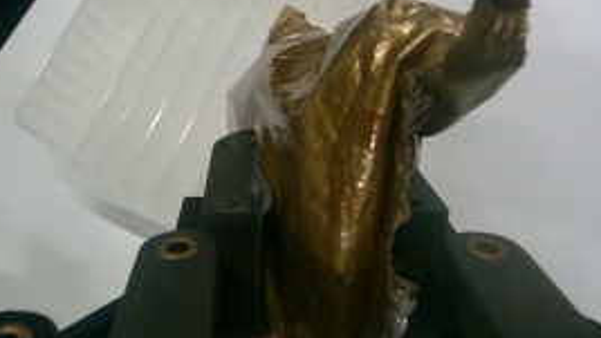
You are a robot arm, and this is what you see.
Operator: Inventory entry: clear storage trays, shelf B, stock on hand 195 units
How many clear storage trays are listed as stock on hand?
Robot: The entry lists 195 units on hand.
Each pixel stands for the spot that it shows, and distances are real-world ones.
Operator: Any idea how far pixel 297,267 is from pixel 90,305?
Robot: 30.3cm
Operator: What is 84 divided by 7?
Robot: 84 divided by 7 is 12.
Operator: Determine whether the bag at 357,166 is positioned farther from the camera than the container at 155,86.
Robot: no
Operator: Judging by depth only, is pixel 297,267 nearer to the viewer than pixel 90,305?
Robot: yes
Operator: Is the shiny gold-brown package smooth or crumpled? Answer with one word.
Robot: Crumpled
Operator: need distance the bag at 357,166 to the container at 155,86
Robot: 27.6cm
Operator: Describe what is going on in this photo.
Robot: A dark gripper is holding a shiny, crumpled gold-brown package between its jaws. Behind it, a pale translucent ribbed container sits on a white surface.
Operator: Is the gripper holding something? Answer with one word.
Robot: Yes
